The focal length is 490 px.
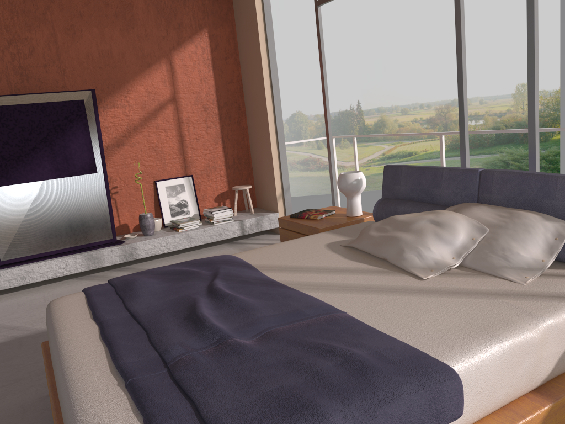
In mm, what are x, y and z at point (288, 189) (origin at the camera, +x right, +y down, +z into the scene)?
(69, -267, 5845)

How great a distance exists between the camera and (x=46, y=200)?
15.5ft

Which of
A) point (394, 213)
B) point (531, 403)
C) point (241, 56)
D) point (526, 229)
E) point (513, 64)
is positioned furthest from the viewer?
point (513, 64)

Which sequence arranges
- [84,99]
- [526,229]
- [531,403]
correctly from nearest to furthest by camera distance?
[531,403], [526,229], [84,99]

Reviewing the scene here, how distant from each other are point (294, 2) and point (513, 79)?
985 centimetres

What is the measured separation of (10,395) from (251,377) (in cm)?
199

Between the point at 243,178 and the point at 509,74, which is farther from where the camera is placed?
the point at 509,74

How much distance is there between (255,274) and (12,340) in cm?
216

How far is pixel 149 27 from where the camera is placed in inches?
214

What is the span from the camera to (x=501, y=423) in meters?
1.62

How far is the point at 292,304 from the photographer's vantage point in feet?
6.84

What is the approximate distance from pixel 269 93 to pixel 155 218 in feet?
6.37

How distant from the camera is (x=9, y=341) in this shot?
3.55m

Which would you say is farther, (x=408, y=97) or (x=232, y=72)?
(x=408, y=97)

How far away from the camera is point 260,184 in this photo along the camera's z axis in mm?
6132

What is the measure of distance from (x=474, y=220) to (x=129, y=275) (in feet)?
6.16

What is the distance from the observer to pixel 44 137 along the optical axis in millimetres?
4691

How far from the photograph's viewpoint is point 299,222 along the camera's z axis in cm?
381

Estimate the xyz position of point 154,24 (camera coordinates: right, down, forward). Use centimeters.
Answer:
(-143, -209, 547)

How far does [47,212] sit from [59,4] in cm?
214

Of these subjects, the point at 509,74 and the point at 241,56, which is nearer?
the point at 241,56

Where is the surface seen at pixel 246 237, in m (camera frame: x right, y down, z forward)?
(-0.44, 0.31, 5.94)

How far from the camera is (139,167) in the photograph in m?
5.18
